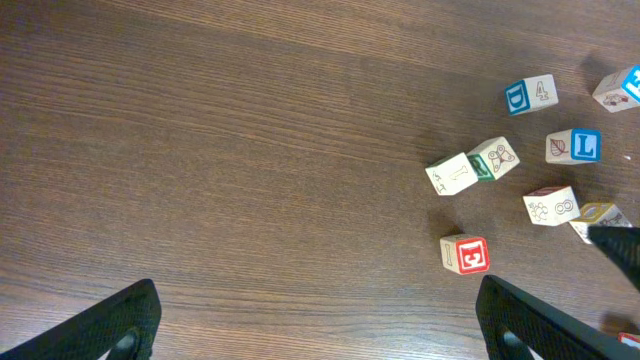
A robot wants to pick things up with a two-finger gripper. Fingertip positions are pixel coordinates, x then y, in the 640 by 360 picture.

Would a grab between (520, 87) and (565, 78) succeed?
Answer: No

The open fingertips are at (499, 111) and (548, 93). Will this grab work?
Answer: Yes

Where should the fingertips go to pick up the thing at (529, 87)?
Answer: [[516, 77], [523, 121]]

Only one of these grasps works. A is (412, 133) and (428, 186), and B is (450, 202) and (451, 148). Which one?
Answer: B

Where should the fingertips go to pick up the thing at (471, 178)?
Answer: [[437, 153], [454, 197]]

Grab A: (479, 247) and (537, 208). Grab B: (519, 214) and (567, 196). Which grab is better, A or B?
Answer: B

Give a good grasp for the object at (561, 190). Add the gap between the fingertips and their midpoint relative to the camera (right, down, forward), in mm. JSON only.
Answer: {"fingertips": [[526, 181], [544, 234]], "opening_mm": 58, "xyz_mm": [219, 28, 329]}

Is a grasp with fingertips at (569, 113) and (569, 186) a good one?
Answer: Yes

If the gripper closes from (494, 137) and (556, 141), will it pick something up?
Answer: No

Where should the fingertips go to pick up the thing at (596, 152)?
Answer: [[528, 132], [597, 169]]

